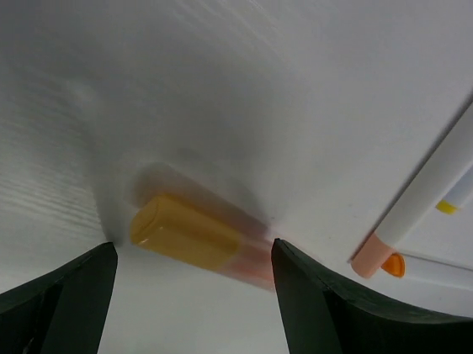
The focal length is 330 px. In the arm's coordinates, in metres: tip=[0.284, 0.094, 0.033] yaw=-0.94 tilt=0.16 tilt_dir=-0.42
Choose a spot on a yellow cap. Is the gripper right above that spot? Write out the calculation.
Yellow cap: pixel (443, 206)
Where the gripper would land: (193, 247)
Offset right in the image ~ 0.113 m
Offset up in the image ~ 0.013 m
Image right, in the arm's axes = (cos(yaw), sin(yaw)) = (cos(-0.94), sin(-0.94)) = (0.590, -0.808)
Image up, in the arm's axes = (-sin(yaw), cos(yaw)) = (0.808, 0.590)
Move = offset right * image right + offset up * image up = 0.113 * (0.590, -0.808) + 0.013 * (0.808, 0.590) = (0.077, -0.084) m
New position = tip + move = (0.284, 0.094) + (0.077, -0.084) = (0.361, 0.010) m
Distance to move = sqrt(0.077**2 + (-0.084)**2) = 0.114 m
Lined up (within 0.02 m)? 0.114 >= 0.02, so no
